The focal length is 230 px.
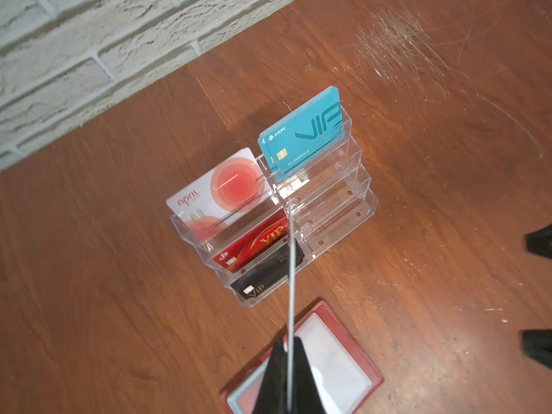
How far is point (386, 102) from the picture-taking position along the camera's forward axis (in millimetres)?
348

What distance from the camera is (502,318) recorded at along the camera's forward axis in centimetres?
25.2

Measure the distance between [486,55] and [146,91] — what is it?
1.787 feet

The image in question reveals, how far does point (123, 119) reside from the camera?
0.391 meters

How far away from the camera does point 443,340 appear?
0.253 meters

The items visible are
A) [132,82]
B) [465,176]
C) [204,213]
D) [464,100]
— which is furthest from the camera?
[132,82]

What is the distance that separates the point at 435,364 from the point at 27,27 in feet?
1.969

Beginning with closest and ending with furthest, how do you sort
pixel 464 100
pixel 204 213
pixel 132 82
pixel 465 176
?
1. pixel 204 213
2. pixel 465 176
3. pixel 464 100
4. pixel 132 82

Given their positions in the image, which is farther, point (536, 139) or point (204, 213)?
point (536, 139)

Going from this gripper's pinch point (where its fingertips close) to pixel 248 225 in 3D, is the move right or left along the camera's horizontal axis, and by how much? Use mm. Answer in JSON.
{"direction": "left", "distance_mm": 33}

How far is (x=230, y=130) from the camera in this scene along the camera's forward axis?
364 mm

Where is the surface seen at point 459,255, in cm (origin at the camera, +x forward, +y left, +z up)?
(27.7, -23.1, -5.8)

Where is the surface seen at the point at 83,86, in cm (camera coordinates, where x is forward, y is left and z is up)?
(36.8, 28.6, 16.8)

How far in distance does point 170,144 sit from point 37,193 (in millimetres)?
212

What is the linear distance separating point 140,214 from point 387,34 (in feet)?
1.538

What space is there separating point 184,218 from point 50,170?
309 millimetres

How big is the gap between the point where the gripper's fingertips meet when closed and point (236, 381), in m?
0.228

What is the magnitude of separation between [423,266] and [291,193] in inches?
7.37

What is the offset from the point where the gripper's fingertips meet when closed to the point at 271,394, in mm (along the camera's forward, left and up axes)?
(-29, 5, 6)

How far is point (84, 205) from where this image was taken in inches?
14.00

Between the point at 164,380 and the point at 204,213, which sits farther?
the point at 164,380

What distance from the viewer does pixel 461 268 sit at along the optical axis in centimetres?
27.2

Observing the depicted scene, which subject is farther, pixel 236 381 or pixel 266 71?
pixel 266 71

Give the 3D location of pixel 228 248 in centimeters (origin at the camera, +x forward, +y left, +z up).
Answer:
(23.6, 4.7, -4.0)

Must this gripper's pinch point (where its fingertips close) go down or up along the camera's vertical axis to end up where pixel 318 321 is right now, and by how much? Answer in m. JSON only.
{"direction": "down", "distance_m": 0.071}

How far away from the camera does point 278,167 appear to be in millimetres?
244

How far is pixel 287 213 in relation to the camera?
0.834 feet
